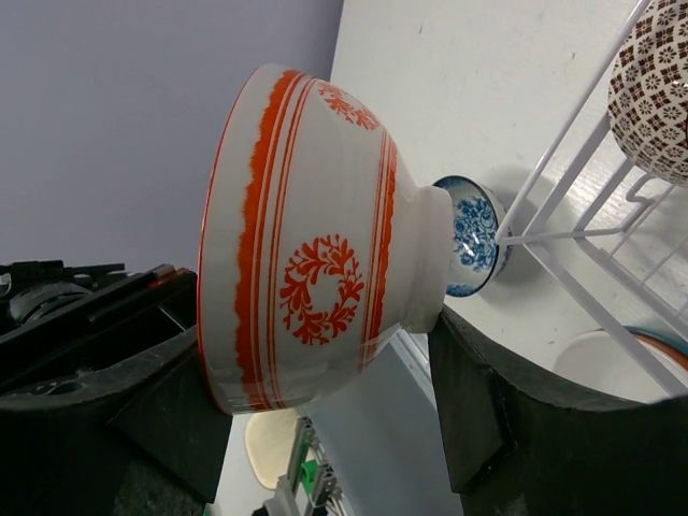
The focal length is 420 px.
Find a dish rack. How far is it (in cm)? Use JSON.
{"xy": [631, 209], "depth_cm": 31.9}
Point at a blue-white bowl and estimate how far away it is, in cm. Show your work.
Location: (478, 258)
Edges: (467, 178), (480, 289)
Size in the image = √((480 − 467)² + (289 − 178)²) = 112 px
Physical size ≈ 11.3 cm
Depth = focal length × physical size / size in the image = 420 × 11.3 / 112 = 42.4 cm
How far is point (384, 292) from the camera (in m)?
0.109
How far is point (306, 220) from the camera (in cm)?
9.4
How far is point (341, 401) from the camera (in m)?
0.821
